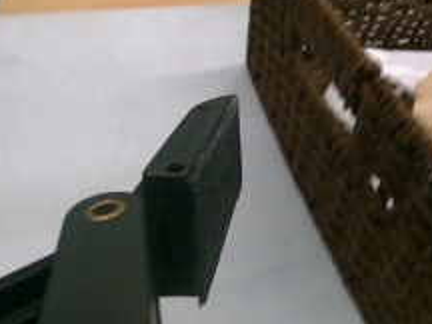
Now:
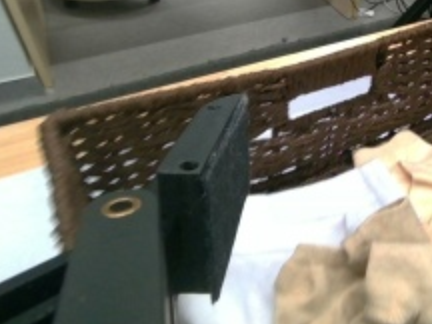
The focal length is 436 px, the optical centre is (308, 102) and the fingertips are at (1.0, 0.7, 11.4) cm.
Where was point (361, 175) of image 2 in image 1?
out of view
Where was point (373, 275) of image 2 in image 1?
out of view
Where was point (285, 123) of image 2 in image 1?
out of view
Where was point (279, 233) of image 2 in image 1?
[406, 68]
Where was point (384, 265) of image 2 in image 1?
out of view
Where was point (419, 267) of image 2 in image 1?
out of view
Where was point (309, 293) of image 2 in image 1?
out of view
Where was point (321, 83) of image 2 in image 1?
out of view
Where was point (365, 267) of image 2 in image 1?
out of view
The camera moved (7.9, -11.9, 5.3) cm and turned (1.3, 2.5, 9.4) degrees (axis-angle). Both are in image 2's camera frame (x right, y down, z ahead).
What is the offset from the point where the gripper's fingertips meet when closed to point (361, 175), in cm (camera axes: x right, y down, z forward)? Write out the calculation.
Same point in image 1: out of view, so can't triangulate
Depth: about 35.6 cm
Right of the camera = (x - centre x) * depth / focal length = (361 - 308) * 35.6 / 436 = 4.3 cm
Down from the camera = (y - centre y) * depth / focal length = (175 - 102) * 35.6 / 436 = 6.0 cm
Offset = (right, down, depth) - fingertips = (4.3, 6.0, 35.6) - (1.0, 0.7, 11.4) = (3.3, 5.3, 24.2) cm
Is that point where the fingertips would close? no
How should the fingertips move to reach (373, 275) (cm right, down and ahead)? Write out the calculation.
Same point in image 1: out of view, so can't triangulate
Depth: about 24.1 cm
Right of the camera = (x - centre x) * depth / focal length = (373 - 308) * 24.1 / 436 = 3.6 cm
Down from the camera = (y - centre y) * depth / focal length = (275 - 102) * 24.1 / 436 = 9.6 cm
Offset = (right, down, depth) - fingertips = (3.6, 9.6, 24.1) - (1.0, 0.7, 11.4) = (2.6, 8.9, 12.7) cm
Is that point where the fingertips would close? no
